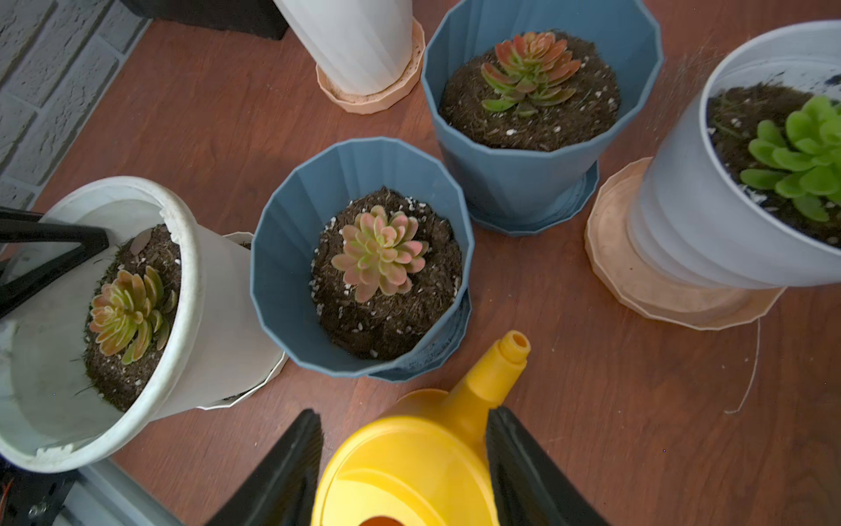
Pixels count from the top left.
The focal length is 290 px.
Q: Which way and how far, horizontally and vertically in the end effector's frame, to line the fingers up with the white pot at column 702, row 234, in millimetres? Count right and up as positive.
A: +165, +25
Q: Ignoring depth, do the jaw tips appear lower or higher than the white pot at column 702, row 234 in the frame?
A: lower
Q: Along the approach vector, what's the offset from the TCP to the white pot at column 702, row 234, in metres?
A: 0.092
